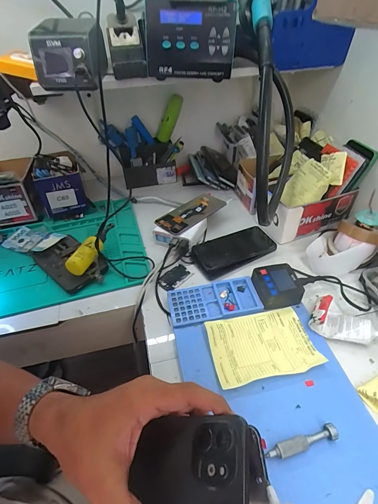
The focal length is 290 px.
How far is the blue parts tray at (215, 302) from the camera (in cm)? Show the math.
Opposite edges: (169, 310), (256, 293)
True span across the view ≈ 14.7 cm
Apparent span = √((256 - 169)² + (310 - 293)²) = 89 px
Distance from the camera = focal length × true span / apparent span = 290 × 14.7 / 89 = 47.9 cm
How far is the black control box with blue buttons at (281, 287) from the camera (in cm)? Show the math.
Opposite edges: (254, 287), (303, 287)
True span across the view ≈ 8.4 cm
Apparent span = 303 - 254 = 49 px
Distance from the camera = focal length × true span / apparent span = 290 × 8.4 / 49 = 49.7 cm
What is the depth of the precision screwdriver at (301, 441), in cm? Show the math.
Opposite edges: (265, 457), (337, 429)
True span across the view ≈ 8.8 cm
Apparent span = √((337 - 265)² + (457 - 429)²) = 77 px
Distance from the camera = focal length × true span / apparent span = 290 × 8.8 / 77 = 33.1 cm
